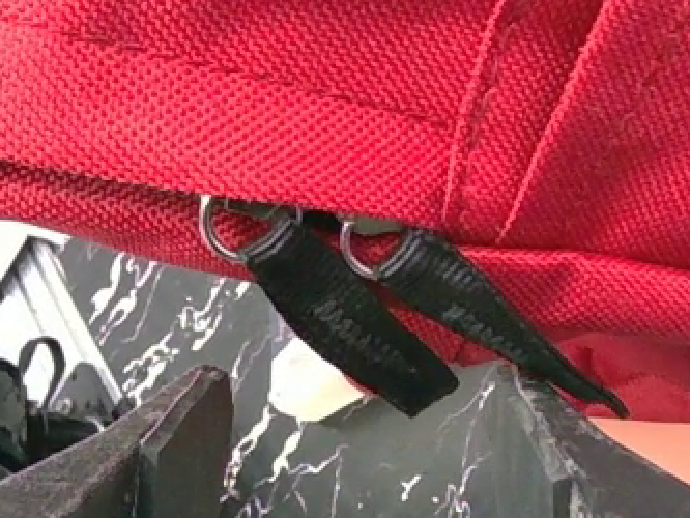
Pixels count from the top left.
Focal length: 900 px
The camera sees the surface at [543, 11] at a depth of 10.6 centimetres.
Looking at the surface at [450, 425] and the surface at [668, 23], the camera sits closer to the surface at [668, 23].
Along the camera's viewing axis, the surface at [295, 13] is 10.6 centimetres out.
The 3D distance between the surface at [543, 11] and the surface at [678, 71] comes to 1.9 centimetres.
